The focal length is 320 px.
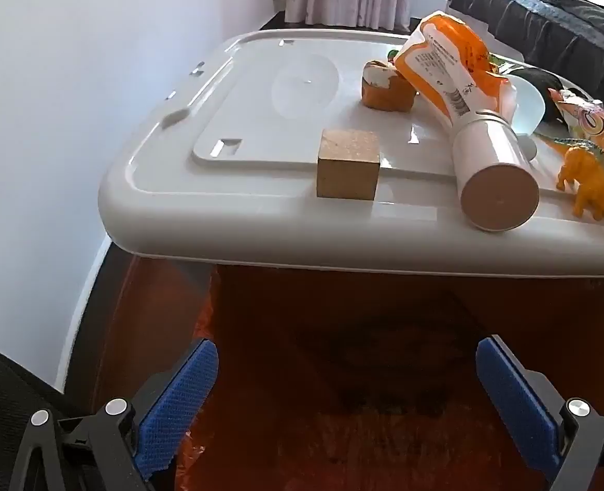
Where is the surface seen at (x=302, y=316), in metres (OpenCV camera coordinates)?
(0.000, 0.058, 0.257)

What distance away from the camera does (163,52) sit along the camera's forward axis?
64.4cm

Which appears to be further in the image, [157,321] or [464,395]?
[157,321]

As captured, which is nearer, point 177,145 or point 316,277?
point 316,277

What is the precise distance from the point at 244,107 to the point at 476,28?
45.08 inches

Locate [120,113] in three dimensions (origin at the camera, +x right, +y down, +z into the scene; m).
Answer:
(-0.383, -0.267, 0.541)

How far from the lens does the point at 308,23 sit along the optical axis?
1.696 meters

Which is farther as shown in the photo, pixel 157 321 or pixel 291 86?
pixel 157 321

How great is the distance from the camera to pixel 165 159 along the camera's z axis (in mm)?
233

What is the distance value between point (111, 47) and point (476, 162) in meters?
0.654

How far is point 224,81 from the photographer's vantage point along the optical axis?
32.4 centimetres

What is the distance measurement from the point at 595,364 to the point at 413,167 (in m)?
0.262

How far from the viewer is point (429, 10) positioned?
63.24 inches

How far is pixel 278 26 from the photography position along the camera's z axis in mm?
1596

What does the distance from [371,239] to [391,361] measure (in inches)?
7.86

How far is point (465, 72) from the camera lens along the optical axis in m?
0.193

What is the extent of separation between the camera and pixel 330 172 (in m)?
0.175
